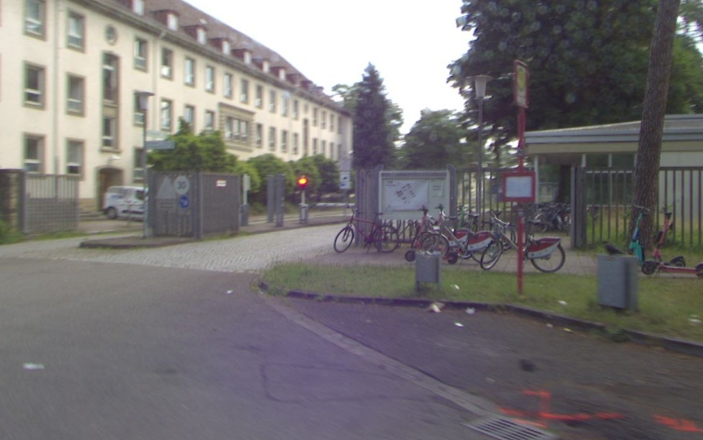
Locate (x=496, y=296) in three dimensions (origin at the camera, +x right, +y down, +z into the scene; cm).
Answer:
(211, 106, 909)

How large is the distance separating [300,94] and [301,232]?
4430cm

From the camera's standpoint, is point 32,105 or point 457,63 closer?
point 32,105

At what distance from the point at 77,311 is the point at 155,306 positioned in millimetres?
1020

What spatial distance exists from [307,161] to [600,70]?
26316 mm

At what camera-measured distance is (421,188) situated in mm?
16086

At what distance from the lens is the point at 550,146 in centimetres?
2457

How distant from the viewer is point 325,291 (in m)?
9.87

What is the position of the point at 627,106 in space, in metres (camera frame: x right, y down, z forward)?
(14.55, -5.76, 32.76)

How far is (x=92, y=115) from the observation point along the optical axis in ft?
116

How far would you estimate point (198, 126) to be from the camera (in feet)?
152

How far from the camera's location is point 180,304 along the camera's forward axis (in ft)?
29.6

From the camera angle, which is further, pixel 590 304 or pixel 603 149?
pixel 603 149

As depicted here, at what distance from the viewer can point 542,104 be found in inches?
1312

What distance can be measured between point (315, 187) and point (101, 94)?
25020mm

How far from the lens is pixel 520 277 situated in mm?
11182

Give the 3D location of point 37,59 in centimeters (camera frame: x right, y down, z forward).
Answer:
(-1624, -794, 3125)

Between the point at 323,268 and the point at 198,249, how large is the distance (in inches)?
244

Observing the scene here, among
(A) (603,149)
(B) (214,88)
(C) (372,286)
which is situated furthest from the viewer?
(B) (214,88)

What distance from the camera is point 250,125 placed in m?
54.4

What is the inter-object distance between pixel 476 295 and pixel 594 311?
6.17ft

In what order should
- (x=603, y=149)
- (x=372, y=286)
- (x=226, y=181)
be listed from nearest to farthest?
(x=372, y=286)
(x=226, y=181)
(x=603, y=149)

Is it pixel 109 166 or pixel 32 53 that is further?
pixel 109 166
